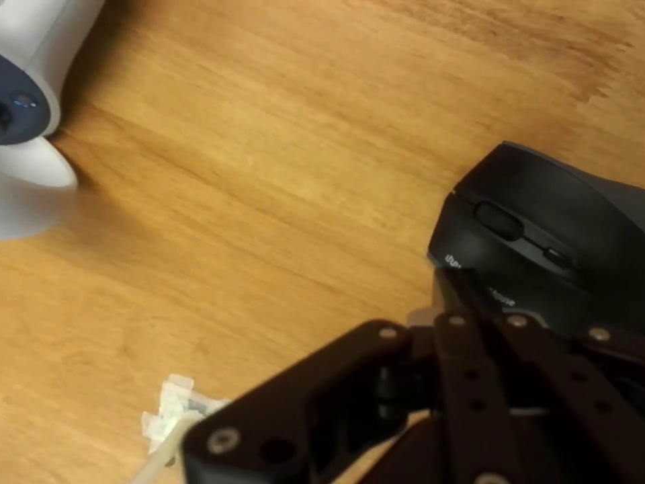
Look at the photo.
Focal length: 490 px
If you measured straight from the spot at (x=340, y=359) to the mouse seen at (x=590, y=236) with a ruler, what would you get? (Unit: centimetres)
10.0 centimetres

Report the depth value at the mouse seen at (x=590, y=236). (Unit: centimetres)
15.5 centimetres

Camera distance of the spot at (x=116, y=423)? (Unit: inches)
10.0 inches

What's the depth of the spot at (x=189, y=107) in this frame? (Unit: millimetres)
217 millimetres

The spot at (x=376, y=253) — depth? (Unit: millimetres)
209 millimetres

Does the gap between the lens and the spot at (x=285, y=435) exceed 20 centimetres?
nope

